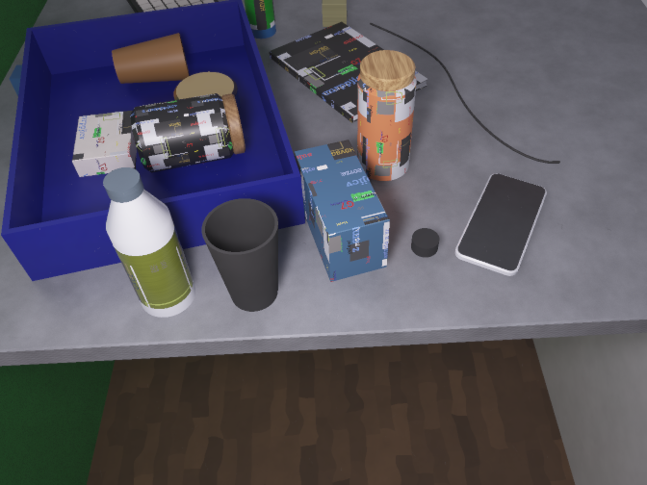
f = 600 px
At what distance from the camera does the cup @ (x=249, y=267) appear?
approx. 55.5 centimetres
depth check: the jar @ (x=187, y=132) vs the surface at (x=149, y=225), which is farther
the jar @ (x=187, y=132)
Would you say the surface at (x=235, y=43) lies more than 40 centimetres from where the camera is? Write 1 for yes and 0 for no.
1
what depth is the book @ (x=331, y=64) at
approx. 89.1 centimetres
Along the viewing direction, how far away is the surface at (x=317, y=204)?
approx. 61.2 centimetres
Range to the phone @ (x=502, y=224)?
approx. 67.5 centimetres
How far away from the viewer does the surface at (x=53, y=408) sit?
approx. 131.8 centimetres
How much is the distance from the phone @ (x=502, y=224) to the book @ (x=331, y=64)?
approx. 37.7 centimetres
